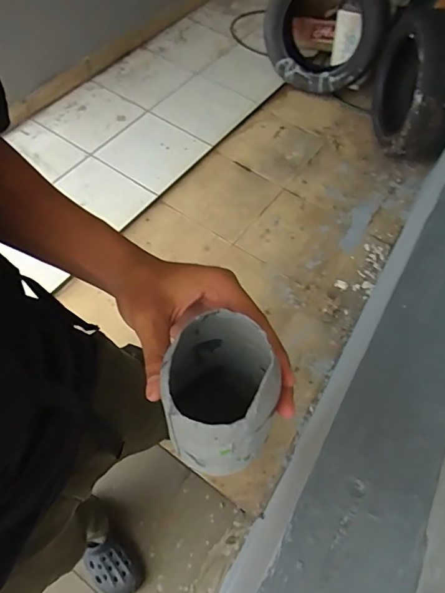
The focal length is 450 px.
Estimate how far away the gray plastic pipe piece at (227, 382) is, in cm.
29.7
